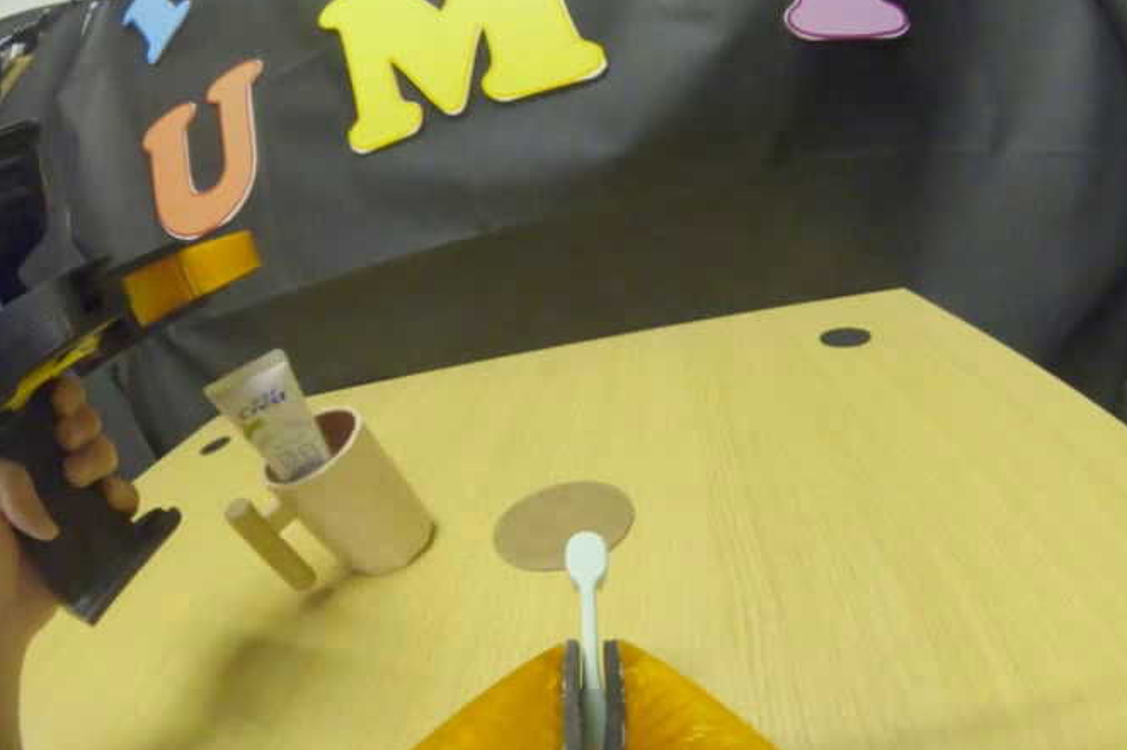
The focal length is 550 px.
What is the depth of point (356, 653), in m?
0.26
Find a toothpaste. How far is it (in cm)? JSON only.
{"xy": [252, 395], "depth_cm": 25.4}
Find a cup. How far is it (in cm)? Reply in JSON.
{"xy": [360, 505], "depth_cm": 30.8}
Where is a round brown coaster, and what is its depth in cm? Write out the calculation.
Location: (564, 511)
Endpoints: (499, 551), (626, 497)
Span in pixels = sqrt((626 - 499)^2 + (551 - 497)^2) = 138 px
Physical span ≈ 9.2 cm
Distance = focal length * physical span / span in pixels = 550 * 9.2 / 138 = 36.7 cm
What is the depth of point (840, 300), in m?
0.62
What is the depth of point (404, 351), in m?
0.73
